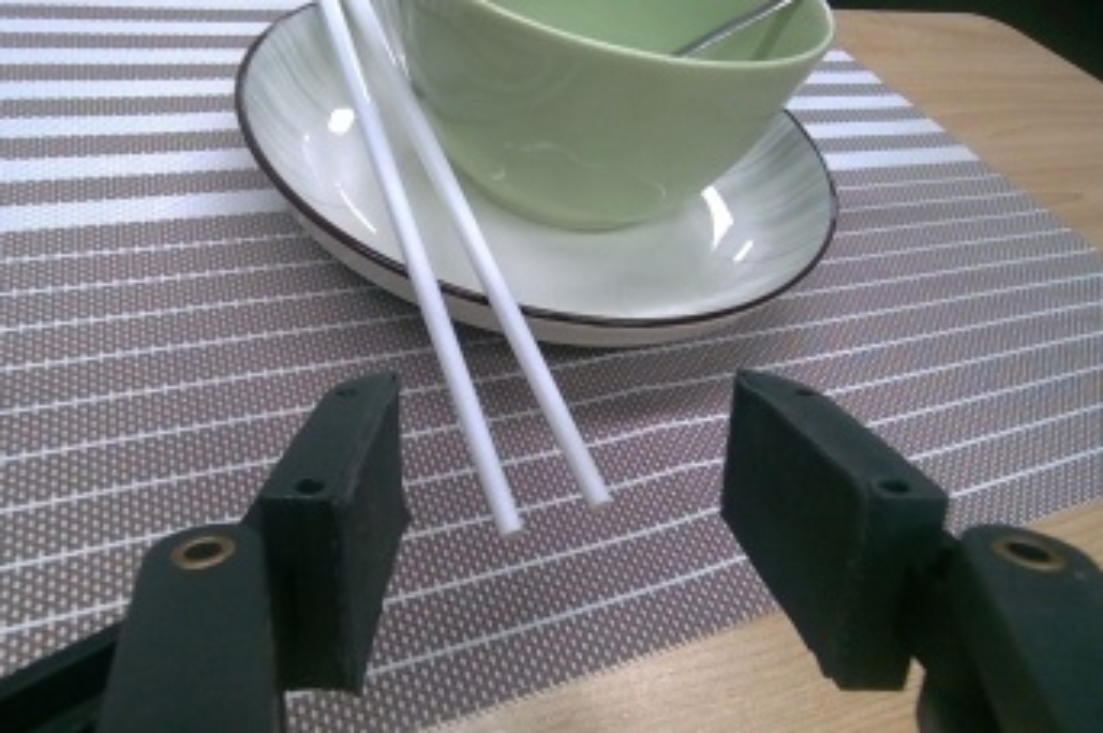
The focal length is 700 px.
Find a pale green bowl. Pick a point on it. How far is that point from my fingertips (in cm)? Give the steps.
Where the fingertips would meet: pixel (552, 432), depth ≈ 11.4 cm
Pale green bowl: pixel (593, 126), depth ≈ 16.5 cm
Forward = object depth - fingertip depth = 16.5 - 11.4 = 5.1 cm
Right of the fingertips ≈ 1.4 cm
Down from the fingertips ≈ -6.9 cm
Distance = sqrt(forward^2 + right^2 + down^2) = sqrt(5.1^2 + 1.4^2 + (-6.9)^2) = 8.7 cm
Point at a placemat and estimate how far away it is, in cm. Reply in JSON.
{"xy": [91, 323], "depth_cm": 17.2}
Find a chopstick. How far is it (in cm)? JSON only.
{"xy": [432, 155], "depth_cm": 17.7}
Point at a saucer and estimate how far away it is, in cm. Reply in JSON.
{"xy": [641, 284], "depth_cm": 20.4}
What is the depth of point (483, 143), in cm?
18.2
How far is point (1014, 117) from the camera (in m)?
0.349
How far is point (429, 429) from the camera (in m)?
0.169
